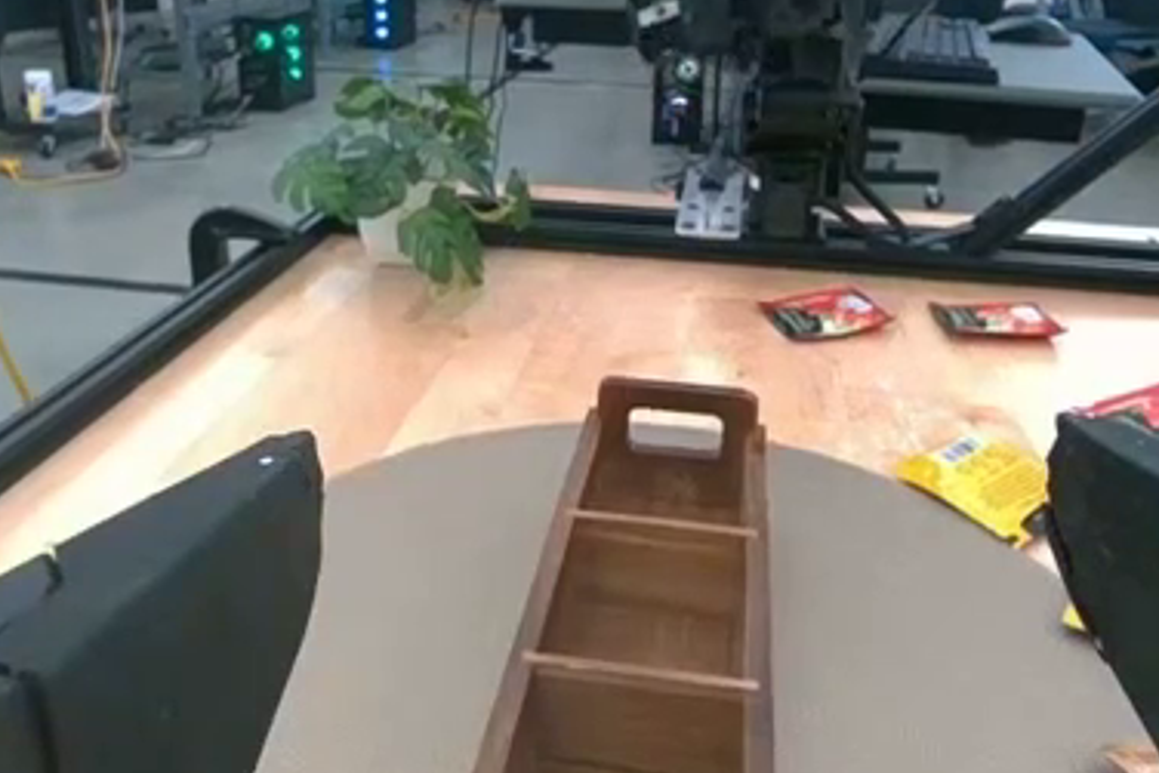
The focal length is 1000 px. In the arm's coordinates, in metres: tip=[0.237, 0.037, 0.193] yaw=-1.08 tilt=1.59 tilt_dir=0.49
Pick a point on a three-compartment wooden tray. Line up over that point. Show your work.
Three-compartment wooden tray: at (639, 608)
Going straight down, the gripper lands: below the picture
Gap right in the picture ≈ 0.014 m
Gap up in the picture ≈ 0.217 m
Picture right, in the arm's axes = (cos(yaw), sin(yaw)) = (cos(-1.08), sin(-1.08)) = (0.471, -0.882)
Picture up, in the arm's axes = (-sin(yaw), cos(yaw)) = (0.882, 0.471)
Move = gap right · picture right + gap up · picture up = 0.014 · (0.471, -0.882) + 0.217 · (0.882, 0.471) = (0.198, 0.090) m
New position = tip + move = (0.237, 0.037) + (0.198, 0.090) = (0.435, 0.127) m
Length of the move = √(0.198² + 0.090²) = 0.217 m
Lined up before moving (within 0.02 m)? 0.217 ≥ 0.02, so no
